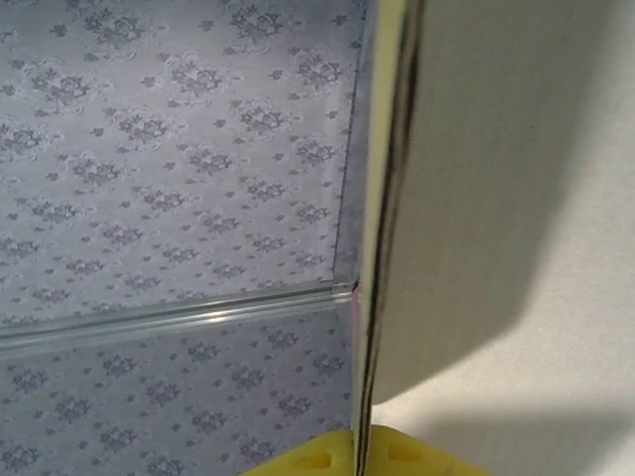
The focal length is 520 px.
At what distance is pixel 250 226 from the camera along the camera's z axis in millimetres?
750

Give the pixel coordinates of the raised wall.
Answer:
[382, 147]

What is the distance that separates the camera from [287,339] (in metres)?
0.863

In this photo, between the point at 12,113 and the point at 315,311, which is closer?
the point at 12,113

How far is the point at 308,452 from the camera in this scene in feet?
0.265

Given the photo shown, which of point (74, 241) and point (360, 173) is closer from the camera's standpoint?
point (360, 173)

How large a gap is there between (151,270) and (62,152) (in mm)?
241

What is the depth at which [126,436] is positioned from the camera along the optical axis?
2.479ft

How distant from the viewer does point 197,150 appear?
2.043ft

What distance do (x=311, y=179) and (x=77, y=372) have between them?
19.02 inches

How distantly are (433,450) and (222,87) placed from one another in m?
0.534

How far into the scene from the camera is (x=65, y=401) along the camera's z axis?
789 millimetres

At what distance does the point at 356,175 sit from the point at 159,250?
1.042 ft

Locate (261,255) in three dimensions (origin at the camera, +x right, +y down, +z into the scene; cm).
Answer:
(-8.5, 2.8, 80.5)

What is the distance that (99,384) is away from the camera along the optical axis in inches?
31.76

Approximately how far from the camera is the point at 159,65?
531mm

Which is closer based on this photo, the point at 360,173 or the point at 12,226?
the point at 360,173

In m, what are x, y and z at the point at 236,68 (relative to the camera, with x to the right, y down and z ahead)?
(-0.083, -0.175, 0.547)
